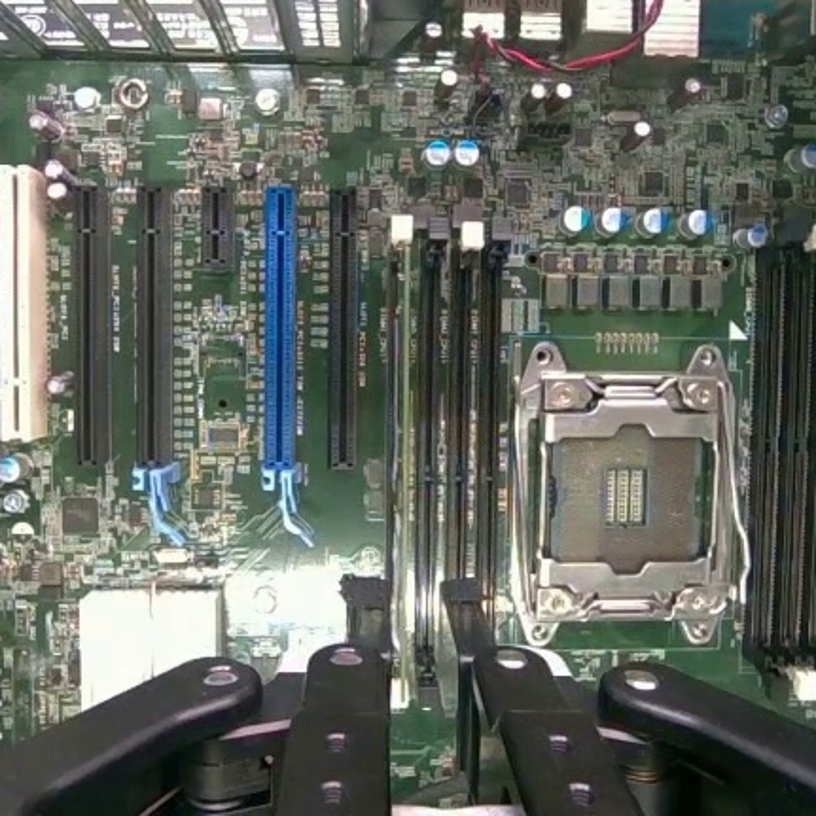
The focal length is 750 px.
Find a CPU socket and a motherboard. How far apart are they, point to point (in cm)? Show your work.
CPU socket: at (625, 523), depth ~ 25.0 cm
Motherboard: at (415, 322), depth ~ 24.7 cm
Difference in the image plane ~ 9.8 cm
Depth difference = 25.0 - 24.7 = 0.3 cm
Total distance = sqrt(difference in the image plane**2 + depth difference**2) = sqrt(9.8**2 + 0.3**2) = 9.8 cm
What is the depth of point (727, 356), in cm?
25.2
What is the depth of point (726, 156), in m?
0.25
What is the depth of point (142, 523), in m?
0.25
